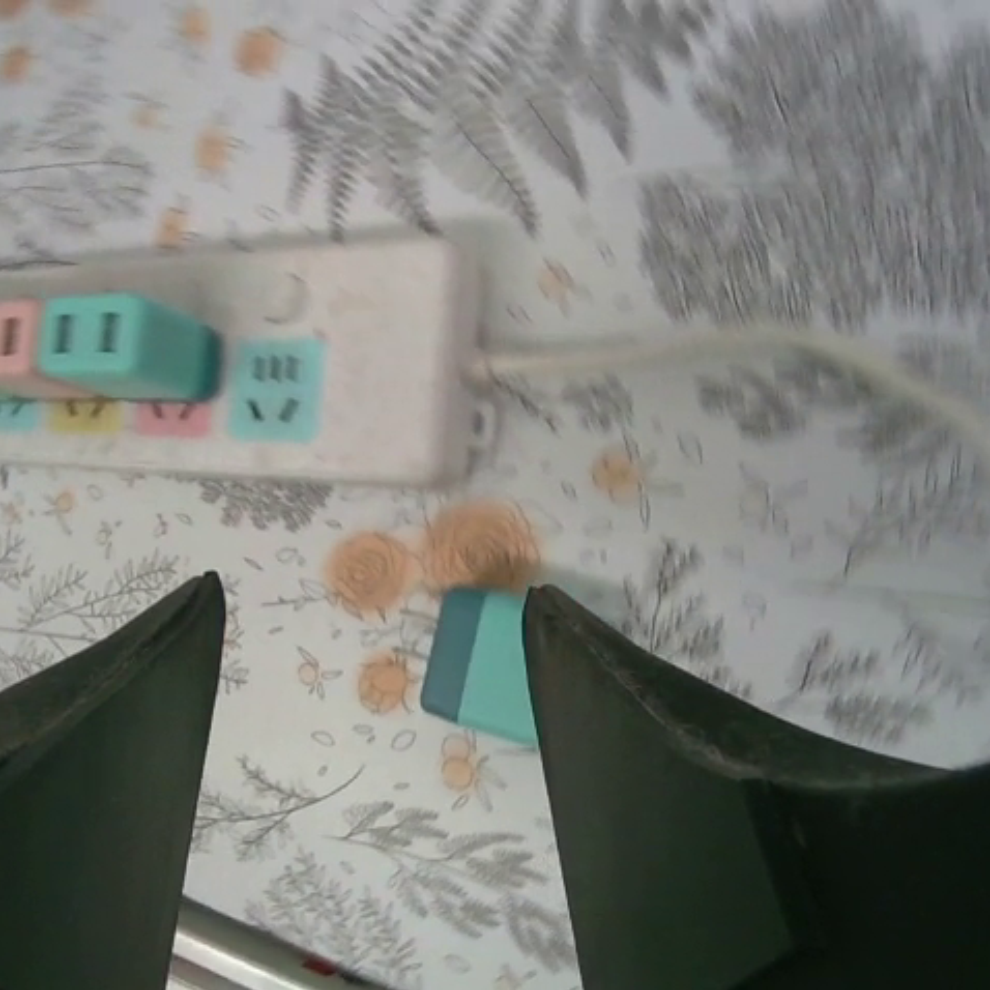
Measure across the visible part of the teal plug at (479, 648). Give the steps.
Physical span: about 4.1 cm
Edge pixels: (479, 591), (479, 732)
Span in the image = 732 - 591 = 141 px
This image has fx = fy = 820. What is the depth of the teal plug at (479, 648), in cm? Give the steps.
Depth = focal length * physical span / span in the image = 820 * 4.1 / 141 = 23.8 cm
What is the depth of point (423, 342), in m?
0.25
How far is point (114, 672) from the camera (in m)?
0.10
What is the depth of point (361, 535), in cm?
29.0
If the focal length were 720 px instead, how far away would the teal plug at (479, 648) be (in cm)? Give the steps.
Depth = focal length * physical span / span in the image = 720 * 4.1 / 141 = 20.9 cm
